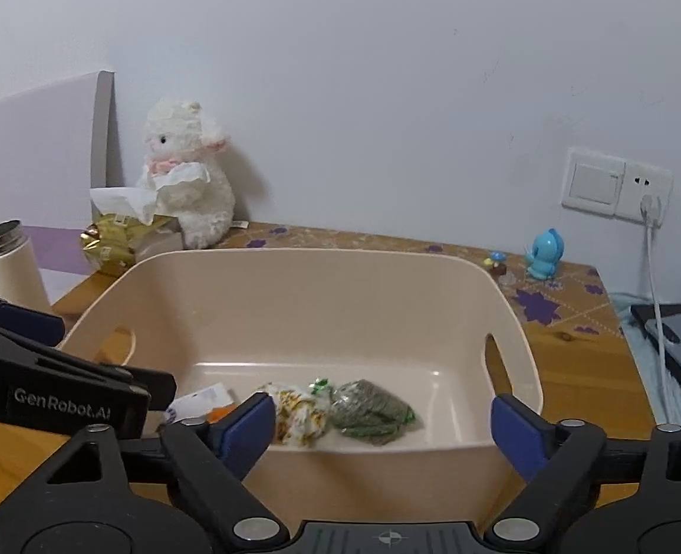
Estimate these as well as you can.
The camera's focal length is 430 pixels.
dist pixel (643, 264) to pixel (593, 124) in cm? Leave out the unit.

24.1

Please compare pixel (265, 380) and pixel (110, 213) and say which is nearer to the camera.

pixel (265, 380)

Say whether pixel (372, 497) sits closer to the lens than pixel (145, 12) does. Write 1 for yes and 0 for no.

1

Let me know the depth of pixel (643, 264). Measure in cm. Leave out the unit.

58.0

